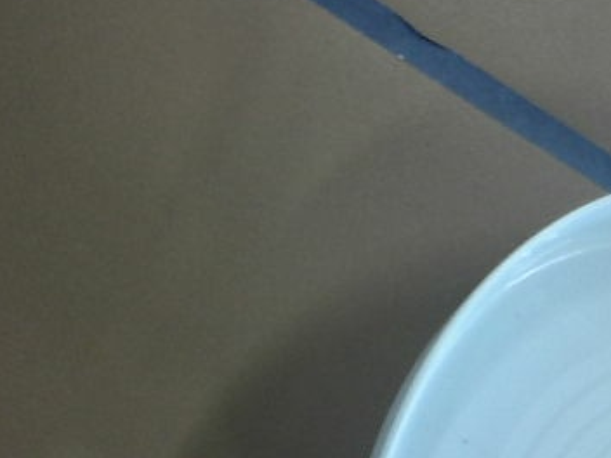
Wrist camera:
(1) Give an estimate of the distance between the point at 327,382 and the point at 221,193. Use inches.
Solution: 2.1 in
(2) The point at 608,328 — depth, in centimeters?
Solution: 19.7 cm or so.
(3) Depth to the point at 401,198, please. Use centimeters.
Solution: The point at 401,198 sits about 20.7 cm away.
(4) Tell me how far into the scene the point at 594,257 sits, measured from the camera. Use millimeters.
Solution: Estimated at 194 mm.
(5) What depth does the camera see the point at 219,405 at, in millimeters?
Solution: 191 mm or so.
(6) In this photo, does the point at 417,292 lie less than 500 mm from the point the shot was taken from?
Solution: Yes
